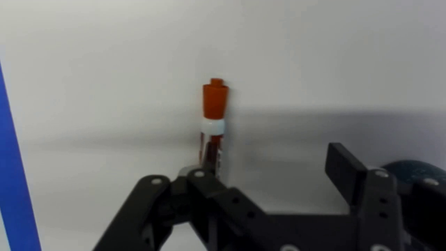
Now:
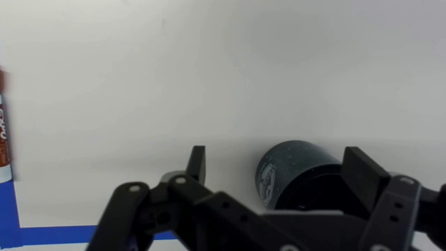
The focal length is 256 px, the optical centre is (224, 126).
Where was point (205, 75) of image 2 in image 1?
[296, 76]
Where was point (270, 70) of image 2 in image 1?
[387, 67]
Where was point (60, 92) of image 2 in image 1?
[92, 105]
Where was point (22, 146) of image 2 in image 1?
[42, 180]
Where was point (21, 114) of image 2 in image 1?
[40, 138]
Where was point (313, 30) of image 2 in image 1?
out of view
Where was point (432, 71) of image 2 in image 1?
out of view
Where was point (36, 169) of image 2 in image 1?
[63, 209]
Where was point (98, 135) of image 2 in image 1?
[145, 163]
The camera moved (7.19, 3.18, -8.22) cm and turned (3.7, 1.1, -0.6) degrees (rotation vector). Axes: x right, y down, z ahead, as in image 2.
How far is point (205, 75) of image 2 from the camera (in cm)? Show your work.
Same point in image 1: (296, 76)
Lens distortion: small
With the camera's turn undone = (296, 76) rotated by (-3.7, -1.1, 0.6) degrees = (290, 94)
Parallax in x = 290 - 205 = 85 px
Pixels from centre = 290 - 224 = 66 px
Depth = (focal length * move right - pixels from centre * move ahead) / parallax = (256 * 7.19 - 66 * (-8.22)) / 85 = (1840.64 - (-542.52)) / 85 = 2383.16 / 85 = 28.0 cm
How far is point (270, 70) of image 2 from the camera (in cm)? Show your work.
Same point in image 1: (387, 67)
Lens distortion: small
With the camera's turn undone = (387, 67) rotated by (-3.7, -1.1, 0.6) degrees = (379, 86)
Parallax in x = 379 - 270 = 109 px
Pixels from centre = 379 - 224 = 155 px
Depth = (focal length * move right - pixels from centre * move ahead) / parallax = (256 * 7.19 - 155 * (-8.22)) / 109 = (1840.64 - (-1274.1)) / 109 = 3114.74 / 109 = 28.6 cm
